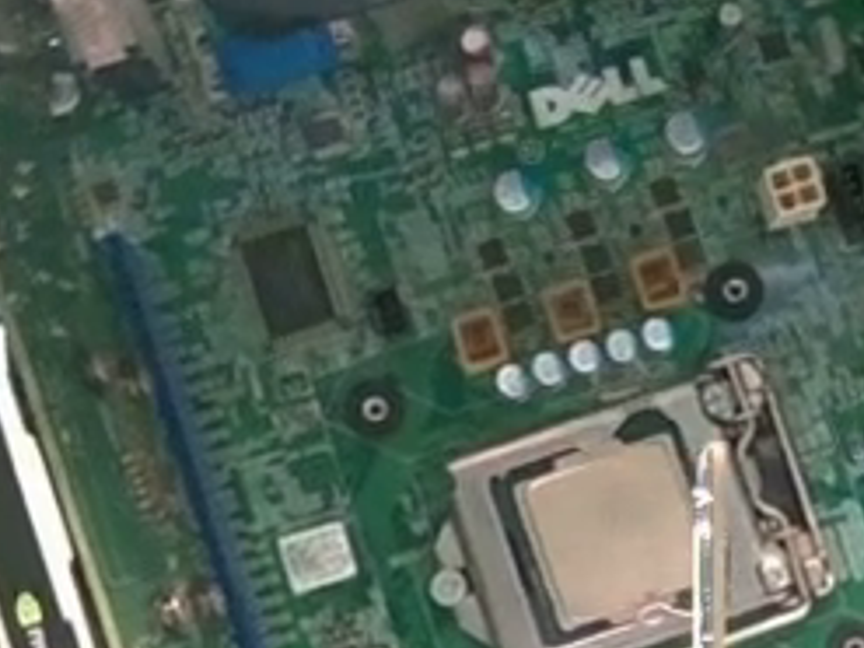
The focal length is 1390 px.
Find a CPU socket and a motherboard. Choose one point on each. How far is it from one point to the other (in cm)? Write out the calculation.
CPU socket: at (571, 513), depth: about 26.8 cm
Motherboard: at (222, 408), depth: about 27.2 cm
Gap across the image: about 7.2 cm
Depth gap = 27.2 - 26.8 = 0.4 cm
Straight-line distance = sqrt(gap across the image^2 + depth gap^2) = sqrt(7.2^2 + 0.4^2) = 7.2 cm
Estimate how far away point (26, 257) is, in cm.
21.1
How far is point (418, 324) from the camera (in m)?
0.273
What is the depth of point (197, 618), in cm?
23.9
